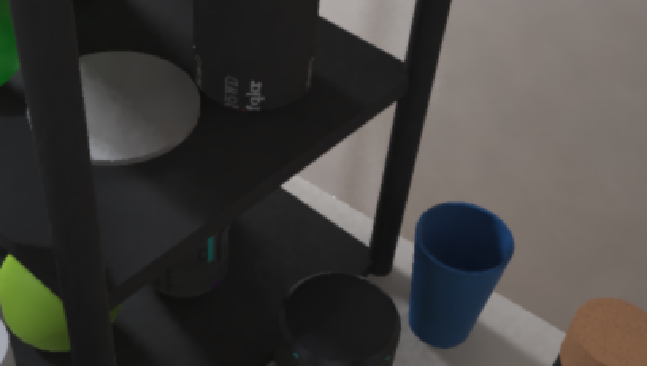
Range to the jar @ (259, 3)? Round it. Write numbers in words.
=> Nineteen inches.
How far away does the can @ (332, 363) sit from the point where this was shot? Round it. Write numbers in words.
=> Twenty inches.
Which would the camera see as farther away: the surface at (130, 16) or the surface at (270, 203)?
=> The surface at (270, 203).
